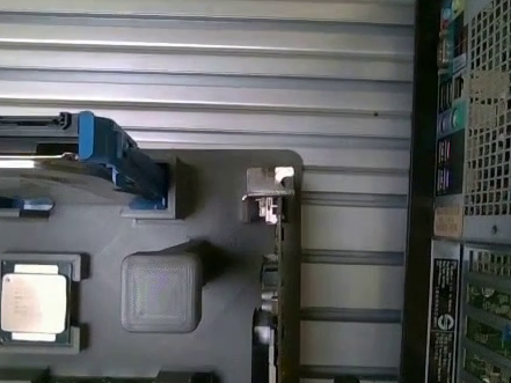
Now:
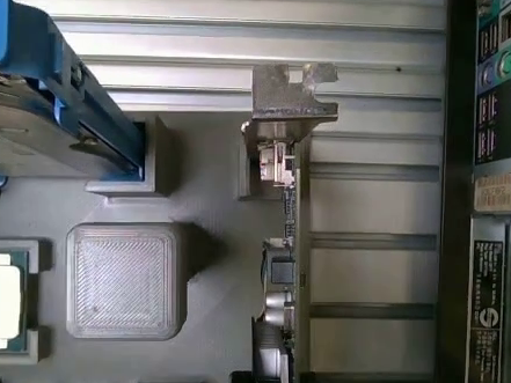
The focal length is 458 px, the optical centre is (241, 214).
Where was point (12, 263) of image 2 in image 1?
[59, 272]
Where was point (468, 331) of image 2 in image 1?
[428, 333]
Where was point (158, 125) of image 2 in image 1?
[178, 164]
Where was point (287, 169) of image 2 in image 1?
[273, 214]
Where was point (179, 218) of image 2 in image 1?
[194, 236]
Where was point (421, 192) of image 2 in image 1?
[392, 216]
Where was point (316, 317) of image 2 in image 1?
[305, 320]
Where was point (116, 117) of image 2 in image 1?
[147, 166]
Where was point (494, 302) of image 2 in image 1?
[450, 309]
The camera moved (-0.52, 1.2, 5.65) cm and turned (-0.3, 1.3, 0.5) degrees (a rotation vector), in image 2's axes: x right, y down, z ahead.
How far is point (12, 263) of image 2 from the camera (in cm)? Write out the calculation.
Match in image 1: (59, 272)
Lens distortion: small
Without the rotation = (59, 272) rotated by (0.3, -1.3, -0.5) degrees = (47, 272)
Disparity in x = 47 − 12 = 35 px
Pixels from centre = 47 − 241 = -194 px
Depth = (focal length × move right − pixels from centre × move ahead) ÷ disparity = (458 × (-0.52) − (-194) × 5.65) ÷ 35 = (-238.16 − (-1096.1)) ÷ 35 = 857.94 ÷ 35 = 24.5 cm
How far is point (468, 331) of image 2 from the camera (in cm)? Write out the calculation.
Match in image 1: (428, 333)
Lens distortion: small
Without the rotation = (428, 333) rotated by (0.3, -1.3, -0.5) degrees = (417, 328)
Disparity in x = 417 − 468 = -51 px
Pixels from centre = 417 − 241 = 176 px
Depth = (focal length × move right − pixels from centre × move ahead) ÷ disparity = (458 × (-0.52) − 176 × 5.65) ÷ (-51) = (-238.16 − 994.4) ÷ (-51) = -1232.56 ÷ (-51) = 24.2 cm
